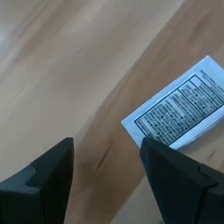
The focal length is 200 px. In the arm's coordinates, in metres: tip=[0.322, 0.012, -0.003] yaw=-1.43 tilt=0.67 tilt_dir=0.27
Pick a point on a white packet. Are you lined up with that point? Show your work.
White packet: pixel (185, 112)
Spot straight below the gripper: (112, 148)
Error right in the image ≈ 0.038 m
Error up in the image ≈ 0.017 m
Image right, in the arm's axes = (cos(yaw), sin(yaw)) = (cos(-1.43), sin(-1.43)) = (0.140, -0.990)
Image up, in the arm's axes = (-sin(yaw), cos(yaw)) = (0.990, 0.140)
Move = error right × image right + error up × image up = 0.038 × (0.140, -0.990) + 0.017 × (0.990, 0.140) = (0.022, -0.035) m
New position = tip + move = (0.322, 0.012) + (0.022, -0.035) = (0.344, -0.023) m
Distance to move = √(0.022² + (-0.035)²) = 0.041 m
Lined up (within 0.02 m)? 0.041 ≥ 0.02, so no
